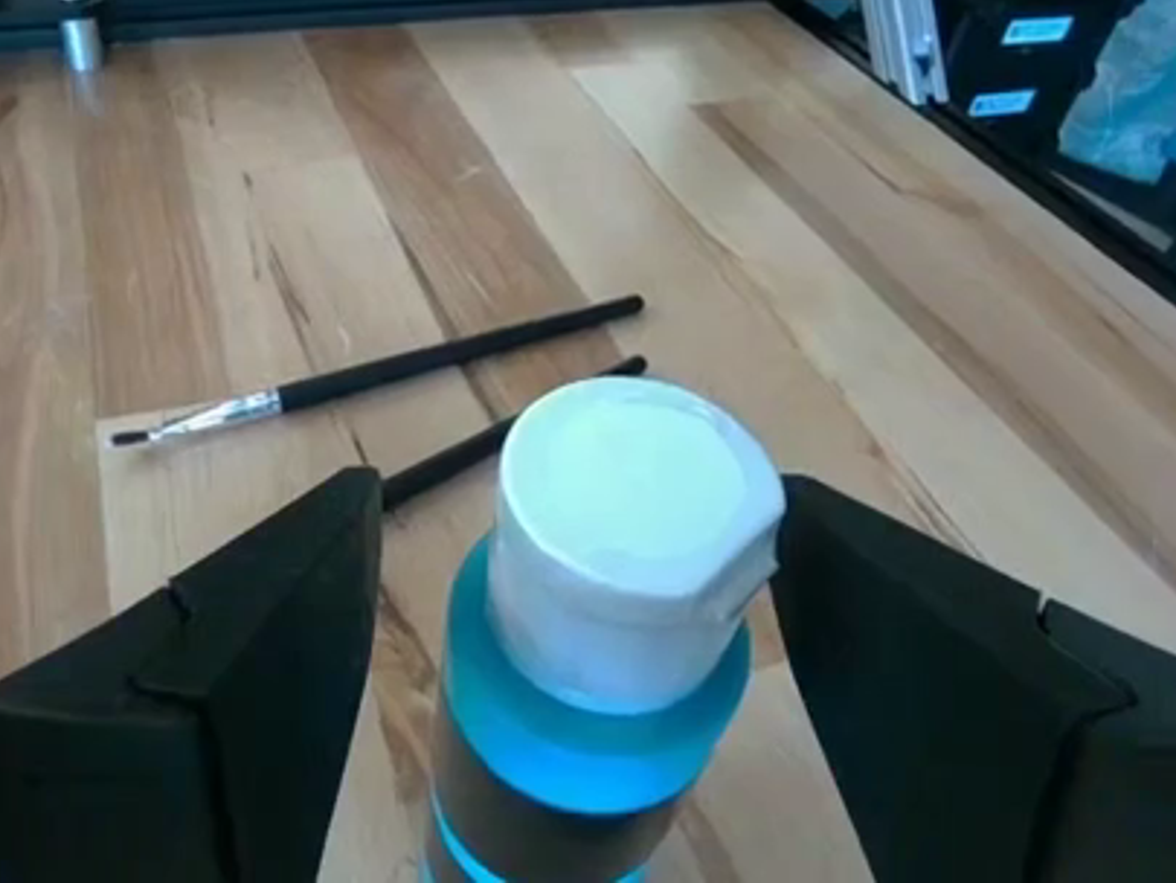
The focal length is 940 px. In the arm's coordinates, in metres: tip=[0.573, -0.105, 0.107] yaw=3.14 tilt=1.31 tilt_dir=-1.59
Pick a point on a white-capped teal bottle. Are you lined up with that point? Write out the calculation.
White-capped teal bottle: pixel (619, 599)
Spot straight below the gripper: (581, 531)
Error right in the image ≈ 0.000 m
Error up in the image ≈ -0.023 m
Image right, in the arm's axes = (cos(yaw), sin(yaw)) = (cos(3.14), sin(3.14)) = (-1.000, 0.002)
Image up, in the arm's axes = (-sin(yaw), cos(yaw)) = (-0.002, -1.000)
Move = error right × image right + error up × image up = 0.000 × (-1.000, 0.002) + (-0.023) × (-0.002, -1.000) = (0.000, 0.023) m
New position = tip + move = (0.573, -0.105) + (0.000, 0.023) = (0.573, -0.082) m
Distance to move = √(0.000² + 0.023²) = 0.023 m
Lined up (within 0.02 m)? 0.023 ≥ 0.02, so no
